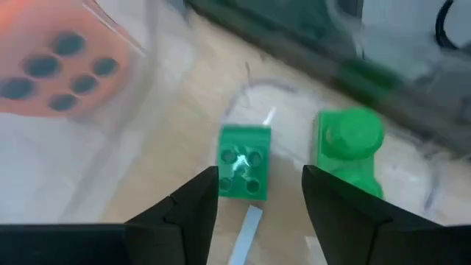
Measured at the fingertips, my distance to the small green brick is 1.2 inches.
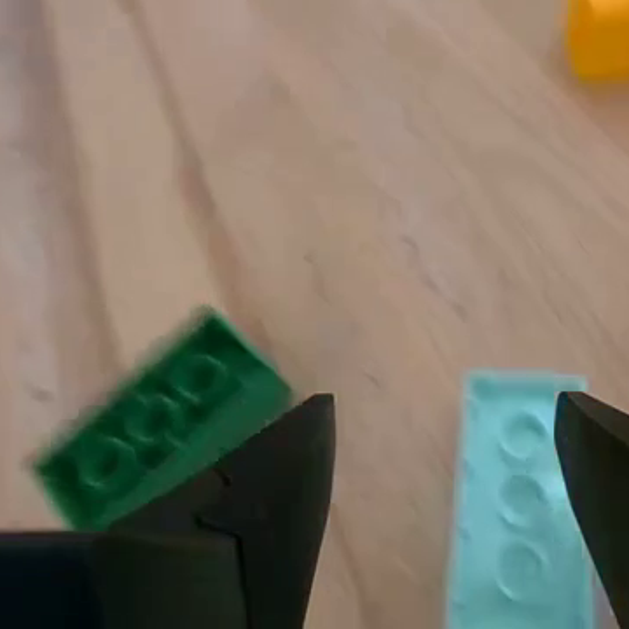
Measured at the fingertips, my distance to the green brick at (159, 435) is 3.3 inches.
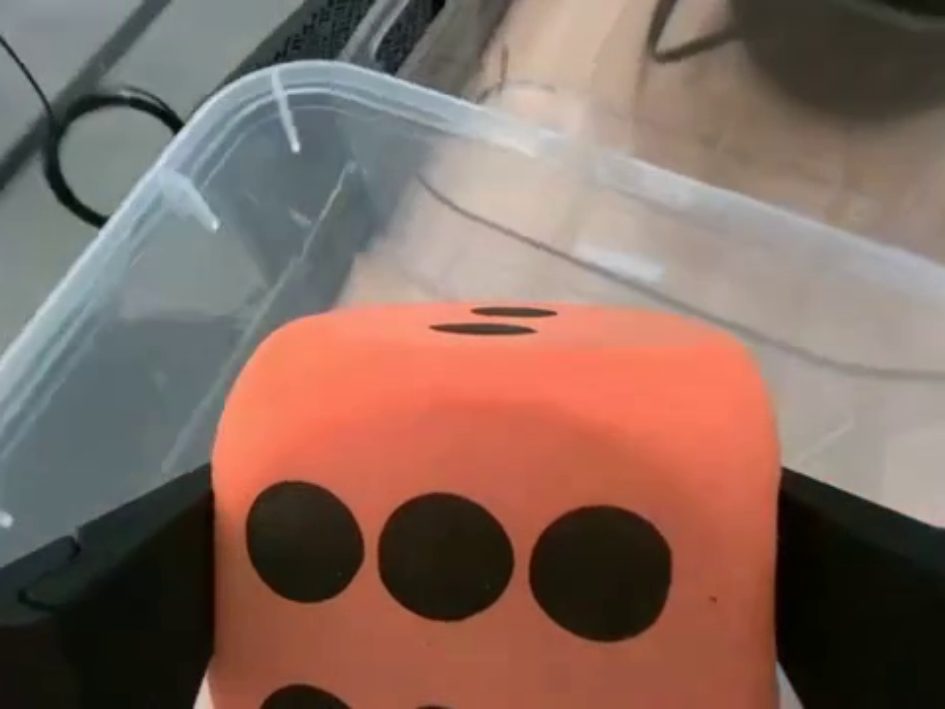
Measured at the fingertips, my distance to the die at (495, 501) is 1.2 inches.
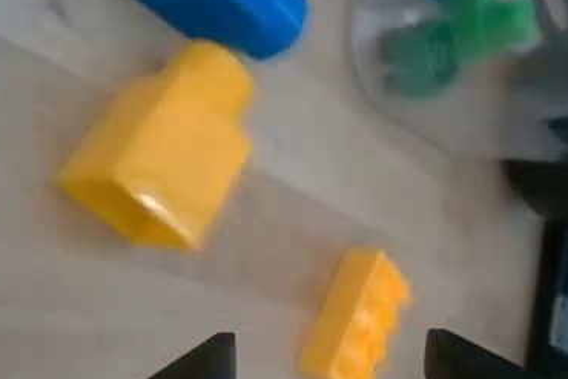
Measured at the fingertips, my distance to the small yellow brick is 4.3 inches.
